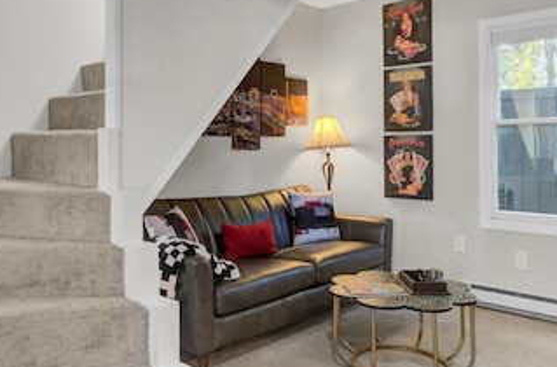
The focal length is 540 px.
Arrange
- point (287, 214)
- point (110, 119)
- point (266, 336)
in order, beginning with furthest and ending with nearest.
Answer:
point (287, 214), point (266, 336), point (110, 119)

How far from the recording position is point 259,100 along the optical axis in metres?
4.31

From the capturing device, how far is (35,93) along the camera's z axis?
2.94 m

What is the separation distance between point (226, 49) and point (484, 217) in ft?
7.97

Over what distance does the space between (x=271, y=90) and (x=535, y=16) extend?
196cm

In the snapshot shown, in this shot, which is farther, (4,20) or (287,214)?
(287,214)

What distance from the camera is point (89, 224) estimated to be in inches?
80.7

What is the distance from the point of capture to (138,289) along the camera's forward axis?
1.97m

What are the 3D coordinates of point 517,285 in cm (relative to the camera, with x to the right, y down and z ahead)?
(166, 71, 393)

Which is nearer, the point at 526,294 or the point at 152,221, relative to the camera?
the point at 152,221

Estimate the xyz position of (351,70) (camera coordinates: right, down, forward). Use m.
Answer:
(0.63, -0.99, 4.70)

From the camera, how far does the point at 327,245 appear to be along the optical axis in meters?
3.96

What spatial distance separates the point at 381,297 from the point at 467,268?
169cm

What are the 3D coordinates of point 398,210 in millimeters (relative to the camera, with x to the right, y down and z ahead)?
(977, 216, 4507)

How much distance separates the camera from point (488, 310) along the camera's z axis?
4.04 meters

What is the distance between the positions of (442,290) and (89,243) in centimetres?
177

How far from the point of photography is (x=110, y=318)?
5.93 feet

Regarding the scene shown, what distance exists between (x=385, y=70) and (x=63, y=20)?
2.59 m

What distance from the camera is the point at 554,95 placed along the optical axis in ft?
12.5

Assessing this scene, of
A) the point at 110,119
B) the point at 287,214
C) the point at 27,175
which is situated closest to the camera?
the point at 110,119

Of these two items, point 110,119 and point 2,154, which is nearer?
point 110,119

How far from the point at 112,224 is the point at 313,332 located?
1.82 metres

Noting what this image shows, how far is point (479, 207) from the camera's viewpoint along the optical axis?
13.4 feet
